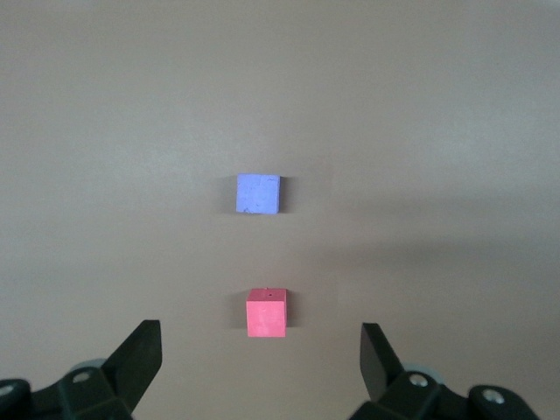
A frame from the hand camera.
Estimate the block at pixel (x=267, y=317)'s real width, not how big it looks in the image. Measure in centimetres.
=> 6.2 centimeters
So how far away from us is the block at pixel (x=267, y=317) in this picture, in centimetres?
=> 53.0 centimeters
